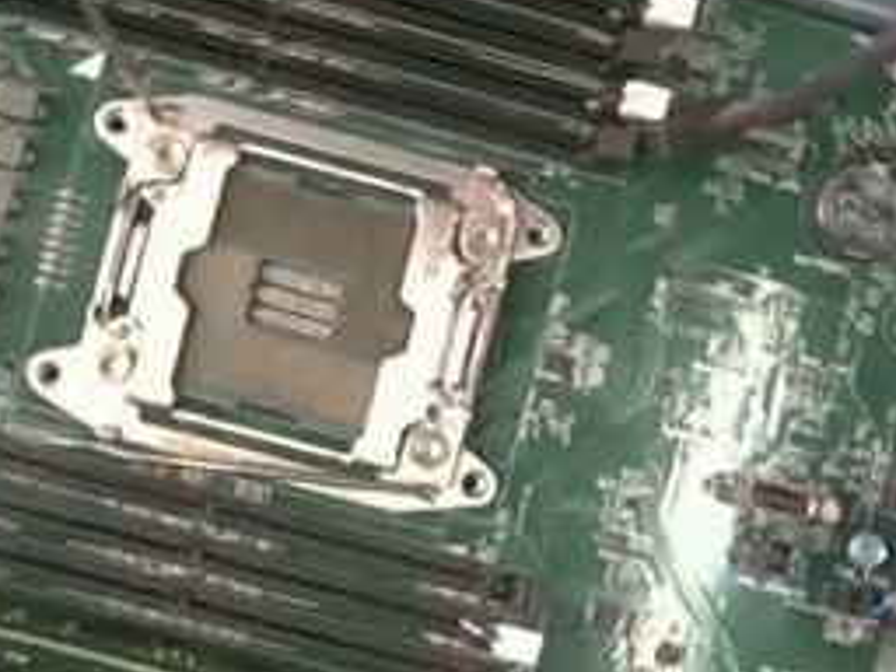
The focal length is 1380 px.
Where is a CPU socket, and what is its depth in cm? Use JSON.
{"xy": [302, 278], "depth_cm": 29.6}
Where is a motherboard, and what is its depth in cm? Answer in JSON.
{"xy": [176, 376], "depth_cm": 29.4}
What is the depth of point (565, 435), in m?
0.300
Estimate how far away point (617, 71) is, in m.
0.290
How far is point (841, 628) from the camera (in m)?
0.300
